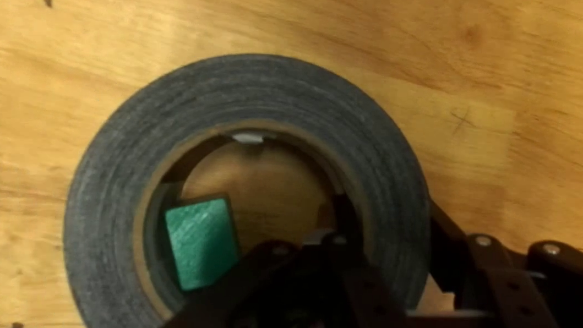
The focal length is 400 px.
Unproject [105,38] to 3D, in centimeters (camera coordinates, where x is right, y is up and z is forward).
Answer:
(-8.3, 5.6, 18.5)

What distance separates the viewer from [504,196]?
8.08 inches

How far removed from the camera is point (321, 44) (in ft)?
0.637

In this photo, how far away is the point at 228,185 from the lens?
18.9 cm

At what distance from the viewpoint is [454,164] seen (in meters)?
0.202

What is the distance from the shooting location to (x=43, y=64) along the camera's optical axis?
183 millimetres

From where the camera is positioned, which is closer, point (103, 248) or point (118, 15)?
point (103, 248)

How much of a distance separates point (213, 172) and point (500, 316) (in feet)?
0.442

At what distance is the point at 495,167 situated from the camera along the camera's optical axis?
204 mm

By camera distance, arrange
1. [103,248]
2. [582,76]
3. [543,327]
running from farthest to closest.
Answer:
1. [582,76]
2. [103,248]
3. [543,327]

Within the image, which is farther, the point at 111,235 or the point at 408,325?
the point at 111,235

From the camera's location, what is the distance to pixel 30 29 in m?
0.182

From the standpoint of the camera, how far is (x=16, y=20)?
182mm

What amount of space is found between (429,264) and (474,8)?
0.135 m

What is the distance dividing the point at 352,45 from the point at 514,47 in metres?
0.086

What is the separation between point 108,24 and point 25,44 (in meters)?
0.036

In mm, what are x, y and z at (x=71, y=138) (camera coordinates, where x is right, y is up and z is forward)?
(-97, 11, 185)

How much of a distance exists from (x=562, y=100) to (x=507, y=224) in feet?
0.236

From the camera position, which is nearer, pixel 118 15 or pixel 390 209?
pixel 390 209

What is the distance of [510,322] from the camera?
8.2 cm

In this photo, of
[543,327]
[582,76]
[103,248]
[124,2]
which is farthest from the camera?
[582,76]

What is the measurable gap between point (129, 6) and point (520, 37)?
19.1 centimetres

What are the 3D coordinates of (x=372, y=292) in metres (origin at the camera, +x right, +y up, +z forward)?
(0.019, -0.030, 0.093)
